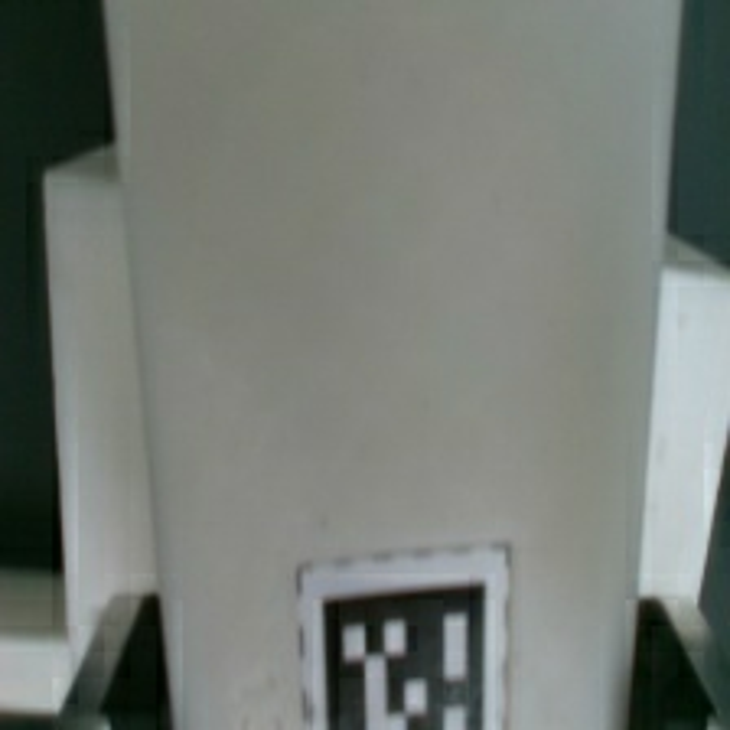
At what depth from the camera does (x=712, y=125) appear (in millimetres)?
217

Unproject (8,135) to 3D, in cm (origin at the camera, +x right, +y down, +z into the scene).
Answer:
(-15.2, -5.3, 21.6)

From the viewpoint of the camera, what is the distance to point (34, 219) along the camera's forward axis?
0.222 m

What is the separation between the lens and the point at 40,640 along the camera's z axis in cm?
22.6

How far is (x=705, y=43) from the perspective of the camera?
21.1 centimetres

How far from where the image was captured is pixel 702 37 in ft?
0.692

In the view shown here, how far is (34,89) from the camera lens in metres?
0.212

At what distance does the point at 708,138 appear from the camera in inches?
8.57

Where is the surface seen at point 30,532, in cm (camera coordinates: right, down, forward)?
(-16.3, 4.7, 24.8)

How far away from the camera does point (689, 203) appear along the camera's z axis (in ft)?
0.729

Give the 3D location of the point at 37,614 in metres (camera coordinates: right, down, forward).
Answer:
(-0.152, 0.066, 0.235)

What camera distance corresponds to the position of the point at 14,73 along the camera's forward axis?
0.212m
